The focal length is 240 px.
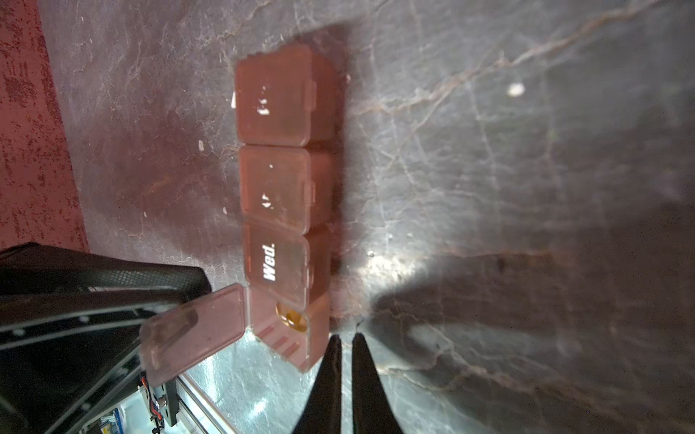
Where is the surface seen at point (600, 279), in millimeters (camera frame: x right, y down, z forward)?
(64, 16, 60)

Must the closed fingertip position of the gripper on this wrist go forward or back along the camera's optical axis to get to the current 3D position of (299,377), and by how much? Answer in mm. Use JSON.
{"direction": "forward", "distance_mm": 45}

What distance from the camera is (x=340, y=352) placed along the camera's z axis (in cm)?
9.0

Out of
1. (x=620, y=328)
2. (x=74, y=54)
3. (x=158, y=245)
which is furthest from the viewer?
(x=74, y=54)

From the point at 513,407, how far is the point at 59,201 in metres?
0.711

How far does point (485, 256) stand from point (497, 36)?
5.7cm

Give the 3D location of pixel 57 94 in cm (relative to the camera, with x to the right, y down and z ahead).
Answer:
(-47.0, -18.0, 40.0)

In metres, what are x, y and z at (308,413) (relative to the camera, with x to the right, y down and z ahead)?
(-0.009, 0.047, 0.060)

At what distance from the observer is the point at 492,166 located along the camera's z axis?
0.069 metres

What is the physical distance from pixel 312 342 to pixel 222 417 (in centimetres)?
19.1

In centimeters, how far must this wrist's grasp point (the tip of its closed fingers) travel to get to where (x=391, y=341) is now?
2.1

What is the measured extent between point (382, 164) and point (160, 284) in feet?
0.372

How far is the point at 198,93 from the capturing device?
0.501 ft

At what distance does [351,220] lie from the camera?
101 millimetres

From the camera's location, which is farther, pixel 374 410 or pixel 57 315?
pixel 57 315

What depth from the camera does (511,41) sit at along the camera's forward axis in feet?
0.205

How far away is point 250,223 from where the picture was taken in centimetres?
10.2

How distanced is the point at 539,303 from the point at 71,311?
0.494 ft

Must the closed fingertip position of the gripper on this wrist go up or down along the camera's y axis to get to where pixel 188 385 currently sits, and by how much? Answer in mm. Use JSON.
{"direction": "down", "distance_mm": 120}

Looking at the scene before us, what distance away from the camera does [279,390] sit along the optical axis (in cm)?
15.4

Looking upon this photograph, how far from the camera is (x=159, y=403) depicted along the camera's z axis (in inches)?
11.32

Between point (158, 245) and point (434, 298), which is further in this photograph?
point (158, 245)

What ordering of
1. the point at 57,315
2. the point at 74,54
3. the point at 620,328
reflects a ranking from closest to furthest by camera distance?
the point at 620,328 → the point at 57,315 → the point at 74,54

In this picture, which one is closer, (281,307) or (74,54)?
(281,307)

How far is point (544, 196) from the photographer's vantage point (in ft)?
0.210

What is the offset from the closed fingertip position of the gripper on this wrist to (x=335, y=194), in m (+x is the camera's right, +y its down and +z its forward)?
(-0.002, -0.057, 0.009)

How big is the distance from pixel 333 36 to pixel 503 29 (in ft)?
0.184
